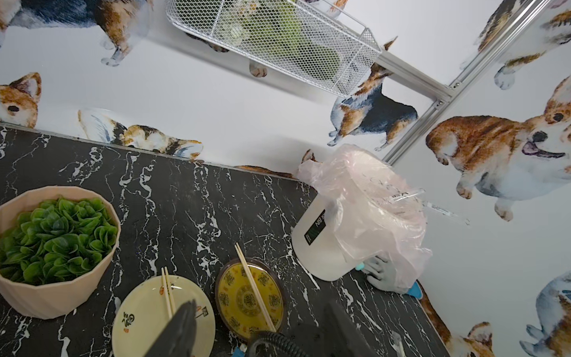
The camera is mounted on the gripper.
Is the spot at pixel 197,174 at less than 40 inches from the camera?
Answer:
Yes
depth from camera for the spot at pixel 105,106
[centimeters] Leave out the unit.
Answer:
55.0
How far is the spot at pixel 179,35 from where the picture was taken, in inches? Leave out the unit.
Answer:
20.2
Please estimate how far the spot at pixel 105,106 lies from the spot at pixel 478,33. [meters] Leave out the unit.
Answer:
0.951
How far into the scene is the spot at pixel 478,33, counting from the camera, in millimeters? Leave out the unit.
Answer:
738
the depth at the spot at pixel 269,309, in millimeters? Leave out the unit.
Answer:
514
